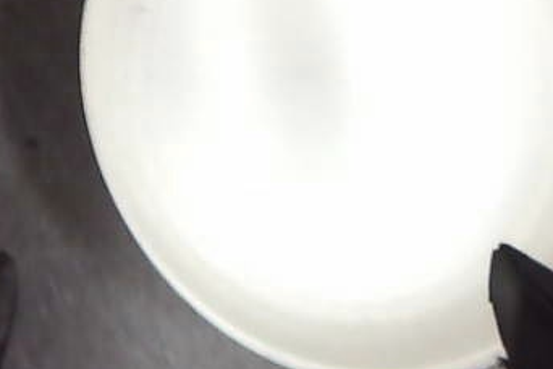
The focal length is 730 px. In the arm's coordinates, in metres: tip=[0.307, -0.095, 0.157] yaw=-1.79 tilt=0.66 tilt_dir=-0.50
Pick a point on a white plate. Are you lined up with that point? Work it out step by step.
White plate: pixel (358, 84)
Where the gripper would land if it went straight down: (185, 284)
Gap right in the image ≈ 0.066 m
Gap up in the image ≈ 0.072 m
Image right, in the arm's axes = (cos(yaw), sin(yaw)) = (cos(-1.79), sin(-1.79)) = (-0.217, -0.976)
Image up, in the arm's axes = (-sin(yaw), cos(yaw)) = (0.976, -0.217)
Move = gap right * image right + gap up * image up = 0.066 * (-0.217, -0.976) + 0.072 * (0.976, -0.217) = (0.056, -0.080) m
Target = tip + move = (0.307, -0.095) + (0.056, -0.080) = (0.363, -0.175) m
Length of the move = sqrt(0.056^2 + (-0.080)^2) = 0.098 m
Lined up (within 0.02 m)? 0.098 >= 0.02, so no
